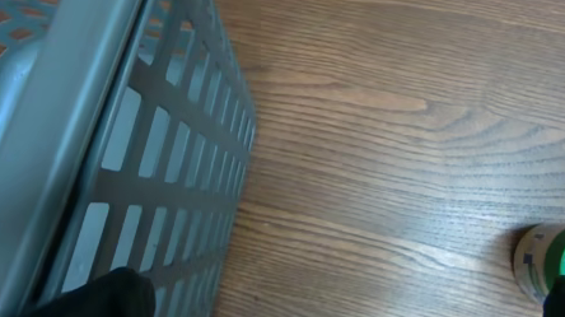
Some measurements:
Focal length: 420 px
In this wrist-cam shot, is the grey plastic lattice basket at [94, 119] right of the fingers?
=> no
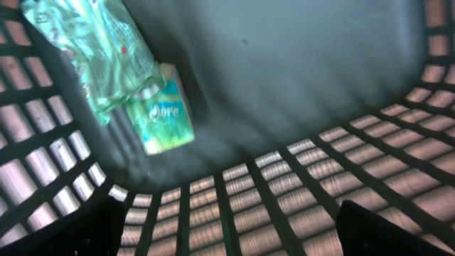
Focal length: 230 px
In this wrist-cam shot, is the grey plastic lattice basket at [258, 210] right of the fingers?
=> yes
